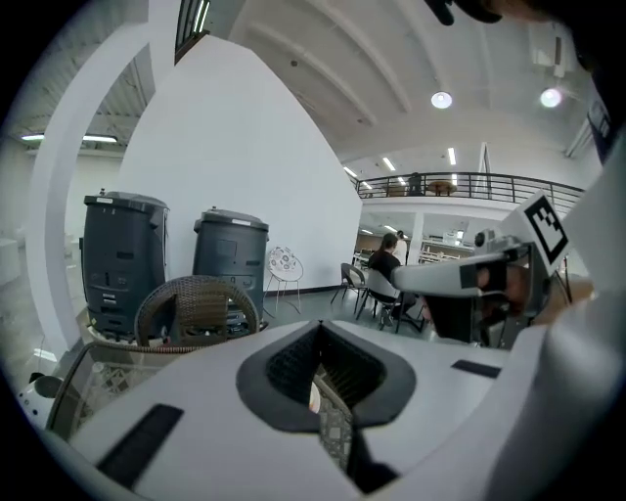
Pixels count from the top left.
how far apart the spot at 363,187 and the wicker chair located at 197,307
Use a full sentence.

The distance from the spot at 363,187 to the wicker chair located at 197,307 is 22.0 ft.

Can you tell how far the wicker chair located at 197,307 is from the camera? Use a full sentence.

From the viewpoint of this photo, the wicker chair located at 197,307 is 2.0 ft away.

Give me the depth of the spot at 342,267. Tell me briefly.

The spot at 342,267 sits 7.8 ft from the camera.

Is it more than 5.2 ft from the camera to the spot at 332,158?

Yes.

Is the spot at 240,330 further away from the camera than the spot at 314,237?

No.

How far does the spot at 281,233 sit from the spot at 314,237? Use a full sentence.

A string stretched from the spot at 314,237 to the spot at 281,233 would measure 2.1 ft.

Does the spot at 363,187 appear deeper in the image than the spot at 284,235?

Yes.

How far off is the spot at 281,233 from whoever took this picture? Use a full sentence.

The distance between the camera and the spot at 281,233 comes out to 6.8 ft.

